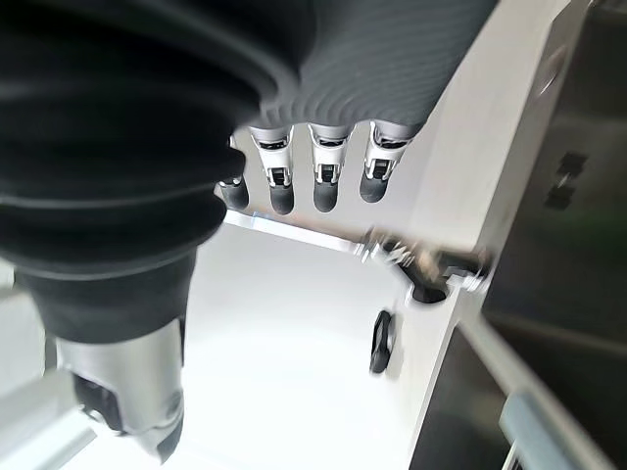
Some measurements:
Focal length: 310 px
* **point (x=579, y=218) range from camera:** 12 inches
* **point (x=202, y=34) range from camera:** 2 inches
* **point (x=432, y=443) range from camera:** 17 inches
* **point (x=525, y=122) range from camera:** 13 inches
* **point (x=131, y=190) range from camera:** 2 inches
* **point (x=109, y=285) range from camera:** 2 inches
